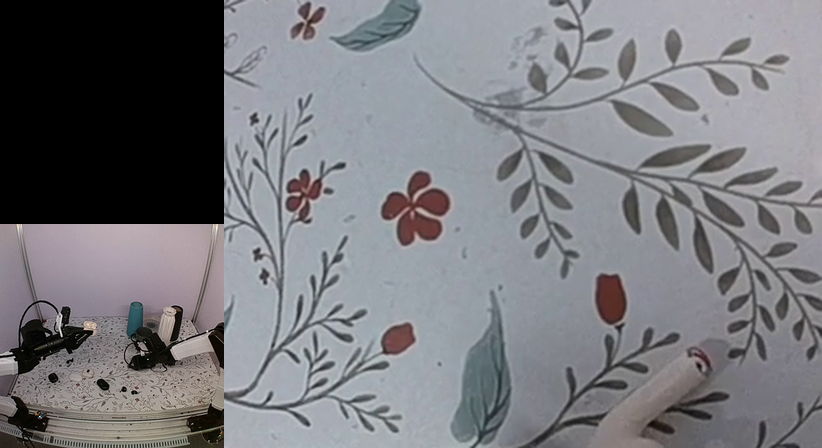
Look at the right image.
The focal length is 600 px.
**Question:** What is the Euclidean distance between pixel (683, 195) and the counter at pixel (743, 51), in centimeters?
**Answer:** approximately 3.1 cm

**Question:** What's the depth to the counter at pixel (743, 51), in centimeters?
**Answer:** approximately 10.6 cm

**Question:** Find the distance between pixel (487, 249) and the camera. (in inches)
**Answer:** approximately 4.8 in

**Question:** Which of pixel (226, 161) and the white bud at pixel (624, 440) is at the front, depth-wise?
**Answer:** the white bud at pixel (624, 440)

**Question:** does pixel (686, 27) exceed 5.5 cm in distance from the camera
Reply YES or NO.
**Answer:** YES

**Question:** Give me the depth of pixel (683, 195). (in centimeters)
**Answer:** approximately 10.8 cm

